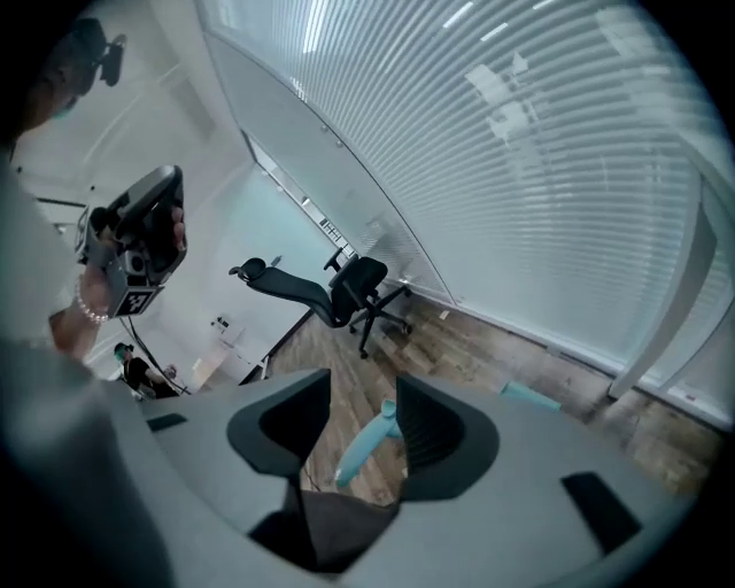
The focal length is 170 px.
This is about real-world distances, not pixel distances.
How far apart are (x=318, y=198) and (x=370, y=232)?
61.5 centimetres

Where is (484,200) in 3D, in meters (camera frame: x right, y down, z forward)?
(0.339, -0.252, 0.415)

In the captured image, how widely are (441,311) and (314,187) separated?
132.6 centimetres

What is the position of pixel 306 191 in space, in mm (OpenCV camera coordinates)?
(-570, -900, 1453)

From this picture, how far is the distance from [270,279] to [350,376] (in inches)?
34.68

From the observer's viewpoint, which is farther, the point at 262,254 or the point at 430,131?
the point at 262,254

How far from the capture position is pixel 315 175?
104.1 centimetres

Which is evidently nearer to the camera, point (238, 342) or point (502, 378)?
point (502, 378)

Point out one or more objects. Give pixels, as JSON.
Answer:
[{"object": "pan", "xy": [528, 396]}, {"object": "teal handle", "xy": [365, 445]}]

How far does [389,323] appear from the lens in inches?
52.81

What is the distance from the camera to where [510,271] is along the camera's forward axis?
514mm

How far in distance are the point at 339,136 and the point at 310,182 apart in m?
0.72

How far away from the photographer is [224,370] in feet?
7.09

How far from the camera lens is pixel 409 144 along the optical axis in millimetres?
442

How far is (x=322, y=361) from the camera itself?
5.078 feet

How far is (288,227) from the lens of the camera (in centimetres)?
230.4

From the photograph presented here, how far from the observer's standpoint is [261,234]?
2.19 m

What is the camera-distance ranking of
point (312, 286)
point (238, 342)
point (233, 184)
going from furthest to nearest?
point (238, 342) → point (233, 184) → point (312, 286)
